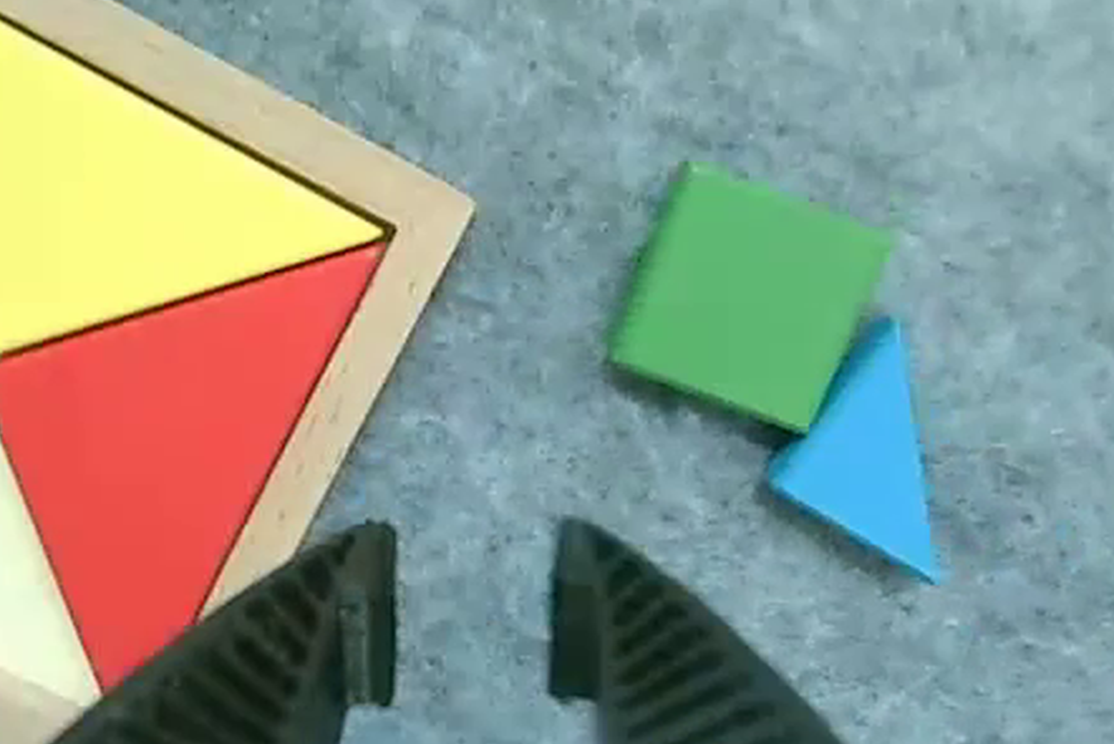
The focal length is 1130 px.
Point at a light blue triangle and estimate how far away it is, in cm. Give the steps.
Location: (863, 460)
Edges: (770, 468), (919, 447)
Apparent size = √((919 − 770)² + (468 − 447)²) = 150 px
Actual size ≈ 2.4 cm
Depth = focal length × actual size / apparent size = 1130 × 2.4 / 150 = 18.1 cm
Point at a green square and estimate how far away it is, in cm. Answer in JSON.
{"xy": [747, 296], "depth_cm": 17.9}
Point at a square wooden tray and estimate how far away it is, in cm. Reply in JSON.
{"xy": [144, 61], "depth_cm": 17.4}
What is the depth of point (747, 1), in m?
0.18
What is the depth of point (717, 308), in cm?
18.0
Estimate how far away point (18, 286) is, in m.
0.18
